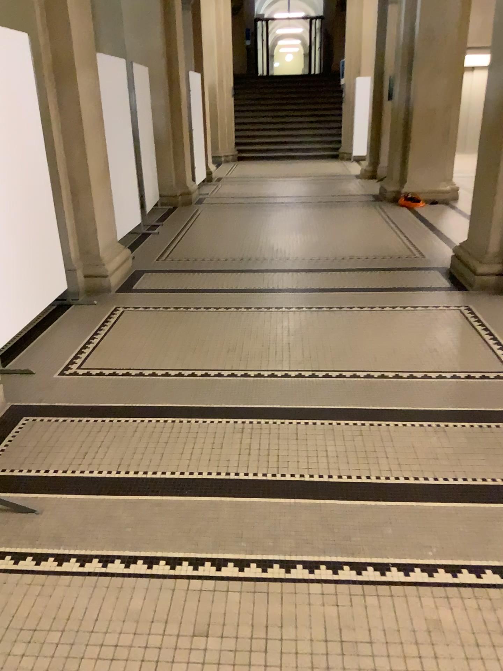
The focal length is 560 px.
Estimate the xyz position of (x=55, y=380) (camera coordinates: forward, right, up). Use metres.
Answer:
(3.31, -1.16, -0.31)

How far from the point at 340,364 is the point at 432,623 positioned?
1.86 m

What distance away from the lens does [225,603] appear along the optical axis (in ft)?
5.91

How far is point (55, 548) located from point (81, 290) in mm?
2961

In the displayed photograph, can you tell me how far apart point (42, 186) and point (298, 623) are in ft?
10.7

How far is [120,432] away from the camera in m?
2.78

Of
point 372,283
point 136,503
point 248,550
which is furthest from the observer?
point 372,283

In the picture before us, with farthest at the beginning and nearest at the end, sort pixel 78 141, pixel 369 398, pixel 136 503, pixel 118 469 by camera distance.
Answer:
pixel 78 141 → pixel 369 398 → pixel 118 469 → pixel 136 503

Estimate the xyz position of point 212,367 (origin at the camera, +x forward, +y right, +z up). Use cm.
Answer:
(346, -24, -24)

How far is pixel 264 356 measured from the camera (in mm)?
3584

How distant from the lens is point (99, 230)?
476 cm

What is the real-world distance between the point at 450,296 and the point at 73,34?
142 inches

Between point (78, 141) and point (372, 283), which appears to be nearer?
point (78, 141)

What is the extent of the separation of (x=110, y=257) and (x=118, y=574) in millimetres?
3424

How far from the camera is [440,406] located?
115 inches

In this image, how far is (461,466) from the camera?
7.97 ft

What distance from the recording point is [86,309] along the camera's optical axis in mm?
4523

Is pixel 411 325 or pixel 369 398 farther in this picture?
pixel 411 325

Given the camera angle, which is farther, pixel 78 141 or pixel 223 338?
pixel 78 141

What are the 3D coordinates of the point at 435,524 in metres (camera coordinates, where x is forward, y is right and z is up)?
(2.11, 0.70, -0.74)

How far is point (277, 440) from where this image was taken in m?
2.68

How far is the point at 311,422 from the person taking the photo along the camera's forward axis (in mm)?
2822

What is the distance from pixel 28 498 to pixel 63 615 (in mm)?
661
